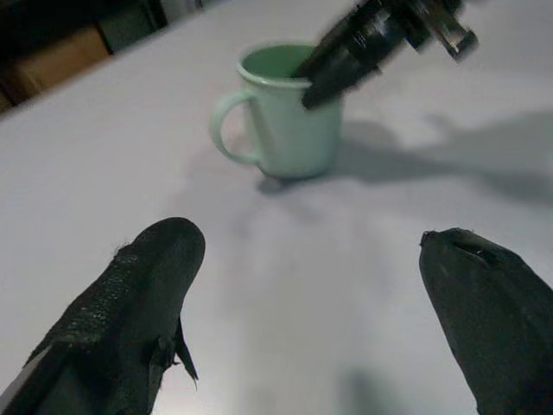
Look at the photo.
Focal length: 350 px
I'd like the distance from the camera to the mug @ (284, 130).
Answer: Somewhere near 9.6 in.
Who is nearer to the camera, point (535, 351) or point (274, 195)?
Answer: Looks like point (535, 351).
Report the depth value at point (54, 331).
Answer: It's about 2.5 in away.
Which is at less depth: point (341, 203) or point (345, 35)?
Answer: Point (345, 35) is closer to the camera.
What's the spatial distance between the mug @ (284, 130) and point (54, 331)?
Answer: It comes to 7.9 in.
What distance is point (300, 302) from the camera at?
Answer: About 8.7 in from the camera.
